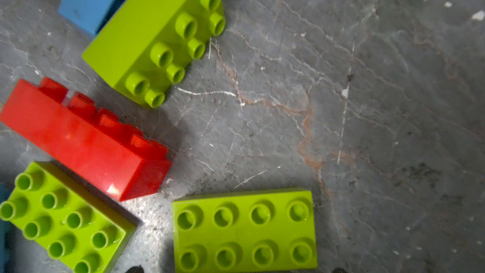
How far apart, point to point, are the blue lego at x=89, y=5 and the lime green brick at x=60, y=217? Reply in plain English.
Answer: Straight-line distance, the blue lego at x=89, y=5 to the lime green brick at x=60, y=217: 96 mm.
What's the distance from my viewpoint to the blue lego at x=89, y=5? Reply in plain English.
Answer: The blue lego at x=89, y=5 has a depth from the camera of 82 mm.
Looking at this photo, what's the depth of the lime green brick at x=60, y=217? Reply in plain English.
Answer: The lime green brick at x=60, y=217 sits 104 mm from the camera.
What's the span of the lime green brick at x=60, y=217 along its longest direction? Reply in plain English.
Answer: Measured end to end, the lime green brick at x=60, y=217 is approximately 63 mm.
